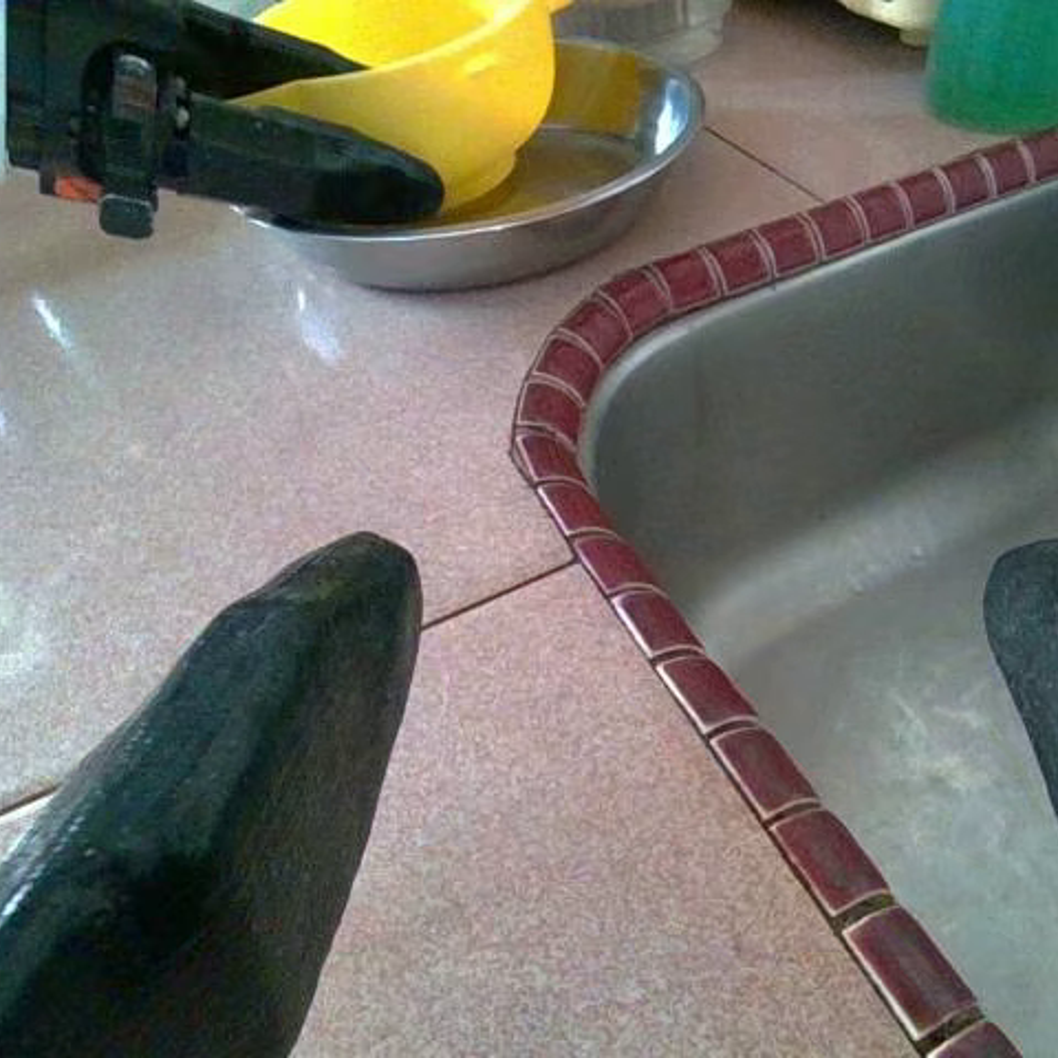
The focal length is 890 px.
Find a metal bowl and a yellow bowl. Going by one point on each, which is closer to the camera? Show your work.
Metal bowl: at (627, 111), depth ≈ 32.2 cm
Yellow bowl: at (455, 87), depth ≈ 26.0 cm
Depths: 26.0 < 32.2
Closer: yellow bowl
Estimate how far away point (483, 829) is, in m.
0.153
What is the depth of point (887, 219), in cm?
30.4
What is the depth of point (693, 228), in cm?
29.6
